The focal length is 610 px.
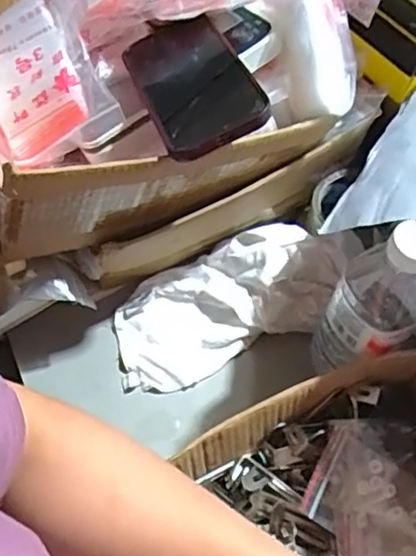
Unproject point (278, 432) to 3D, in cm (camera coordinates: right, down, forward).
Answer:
(5.4, 12.0, 48.7)

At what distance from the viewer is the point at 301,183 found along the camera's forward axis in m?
0.616

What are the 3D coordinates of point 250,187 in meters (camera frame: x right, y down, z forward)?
(0.037, -0.082, 0.558)

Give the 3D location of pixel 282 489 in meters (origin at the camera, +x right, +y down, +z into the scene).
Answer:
(0.057, 0.166, 0.491)

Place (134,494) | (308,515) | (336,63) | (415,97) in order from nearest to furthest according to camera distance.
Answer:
(134,494) < (308,515) < (336,63) < (415,97)

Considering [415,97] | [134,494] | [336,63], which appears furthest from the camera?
[415,97]

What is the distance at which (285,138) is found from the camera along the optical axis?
0.527 metres

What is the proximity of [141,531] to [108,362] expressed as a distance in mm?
252

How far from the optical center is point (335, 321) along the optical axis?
49.8 centimetres

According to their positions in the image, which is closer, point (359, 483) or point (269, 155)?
point (359, 483)

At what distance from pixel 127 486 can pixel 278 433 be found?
15.6 centimetres

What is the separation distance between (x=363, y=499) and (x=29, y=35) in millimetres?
470

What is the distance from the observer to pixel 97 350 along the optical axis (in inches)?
23.87

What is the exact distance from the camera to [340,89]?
524 millimetres

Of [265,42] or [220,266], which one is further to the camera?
[220,266]

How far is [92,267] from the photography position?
1.810 ft

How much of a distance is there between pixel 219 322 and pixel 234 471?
0.174 m

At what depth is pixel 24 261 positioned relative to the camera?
1.684ft

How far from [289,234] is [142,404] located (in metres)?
0.219

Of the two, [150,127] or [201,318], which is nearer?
[150,127]

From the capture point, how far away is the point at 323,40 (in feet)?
1.687

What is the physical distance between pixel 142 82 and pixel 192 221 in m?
0.145

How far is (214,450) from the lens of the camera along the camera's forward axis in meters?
0.470
